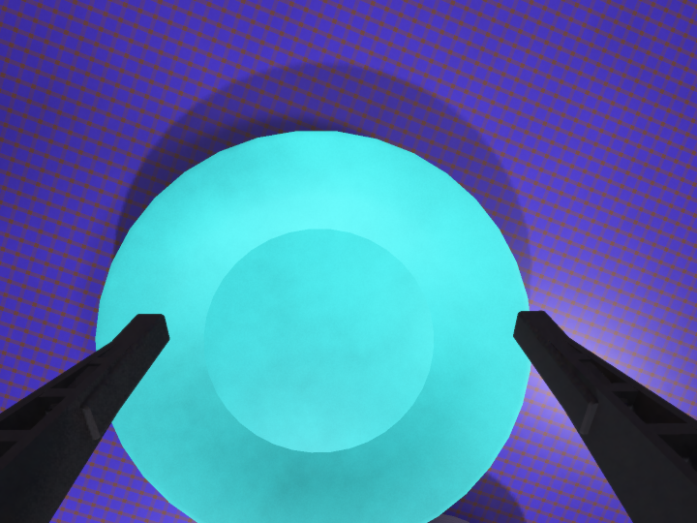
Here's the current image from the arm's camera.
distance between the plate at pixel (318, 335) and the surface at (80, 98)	18.6 cm
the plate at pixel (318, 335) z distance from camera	21.8 cm
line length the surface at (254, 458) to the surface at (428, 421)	10.5 cm
